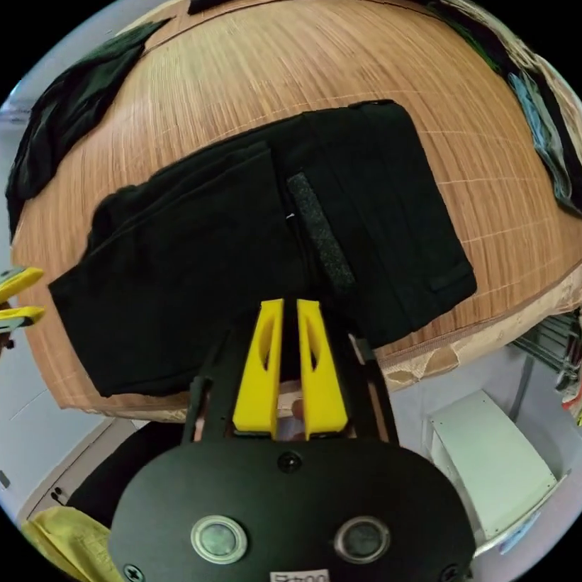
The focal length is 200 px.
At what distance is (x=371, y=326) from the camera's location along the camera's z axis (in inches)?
6.78

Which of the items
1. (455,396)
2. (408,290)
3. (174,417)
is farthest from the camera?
(455,396)

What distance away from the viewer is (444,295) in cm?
15.3

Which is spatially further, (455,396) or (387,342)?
(455,396)

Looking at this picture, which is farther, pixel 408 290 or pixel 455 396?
pixel 455 396

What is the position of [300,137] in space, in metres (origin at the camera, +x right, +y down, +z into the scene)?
(0.009, -0.151, 0.163)

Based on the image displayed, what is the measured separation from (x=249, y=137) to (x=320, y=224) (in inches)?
4.90

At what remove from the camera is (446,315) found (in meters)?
0.189

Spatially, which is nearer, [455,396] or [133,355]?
[133,355]

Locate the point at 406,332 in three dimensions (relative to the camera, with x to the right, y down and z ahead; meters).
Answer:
(0.110, 0.038, 0.165)

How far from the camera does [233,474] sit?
36mm

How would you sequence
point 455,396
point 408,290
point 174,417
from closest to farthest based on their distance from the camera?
1. point 408,290
2. point 174,417
3. point 455,396

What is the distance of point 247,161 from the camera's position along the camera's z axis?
176 mm

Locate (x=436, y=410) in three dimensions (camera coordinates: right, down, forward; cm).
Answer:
(85.2, 66.8, 81.7)

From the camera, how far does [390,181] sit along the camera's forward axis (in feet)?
0.521

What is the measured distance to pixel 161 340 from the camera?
21.0cm

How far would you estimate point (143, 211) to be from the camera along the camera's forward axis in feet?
0.633

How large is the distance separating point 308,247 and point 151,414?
0.405 meters

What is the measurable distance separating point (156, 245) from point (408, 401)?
3.892ft

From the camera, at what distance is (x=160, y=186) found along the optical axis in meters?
0.189

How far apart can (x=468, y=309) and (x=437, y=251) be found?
10.2 cm

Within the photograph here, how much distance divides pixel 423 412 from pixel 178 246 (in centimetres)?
130.7

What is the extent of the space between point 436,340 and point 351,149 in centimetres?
22.9
